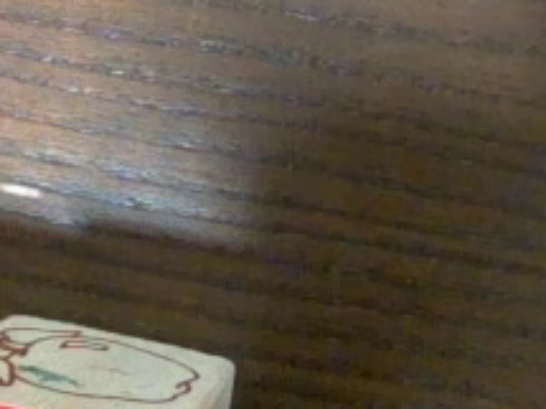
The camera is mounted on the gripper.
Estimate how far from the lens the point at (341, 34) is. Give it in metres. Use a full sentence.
By my estimate, the point at (341, 34) is 0.096m from the camera.
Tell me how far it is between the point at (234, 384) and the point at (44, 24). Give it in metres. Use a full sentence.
The point at (234, 384) and the point at (44, 24) sit about 0.050m from each other.
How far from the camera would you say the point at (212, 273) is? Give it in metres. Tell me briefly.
The depth at the point at (212, 273) is 0.100m.
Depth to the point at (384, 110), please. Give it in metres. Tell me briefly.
The point at (384, 110) lies at roughly 0.096m from the camera.
